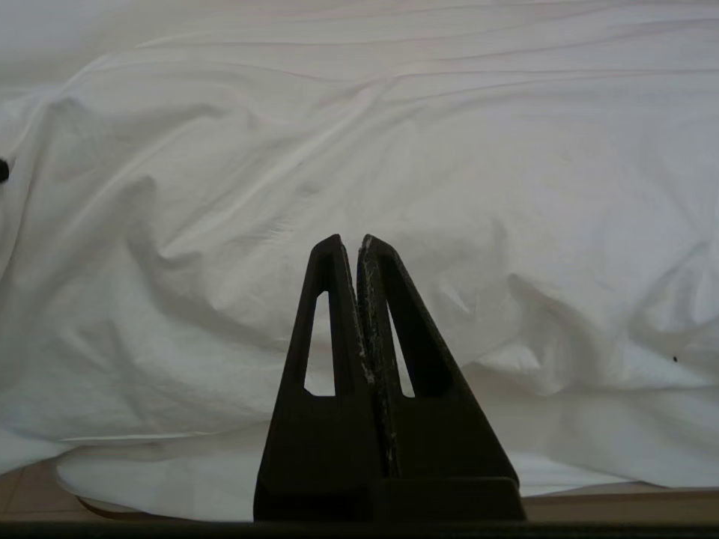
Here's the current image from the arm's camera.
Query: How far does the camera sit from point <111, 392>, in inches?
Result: around 12.8 in
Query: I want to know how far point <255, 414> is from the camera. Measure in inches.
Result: around 12.8 in
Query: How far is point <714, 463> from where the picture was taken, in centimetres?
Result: around 38.7 cm
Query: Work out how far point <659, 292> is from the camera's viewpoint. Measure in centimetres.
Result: around 30.0 cm
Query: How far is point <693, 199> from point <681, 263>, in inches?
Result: around 1.6 in
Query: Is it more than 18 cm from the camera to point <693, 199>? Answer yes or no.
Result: yes
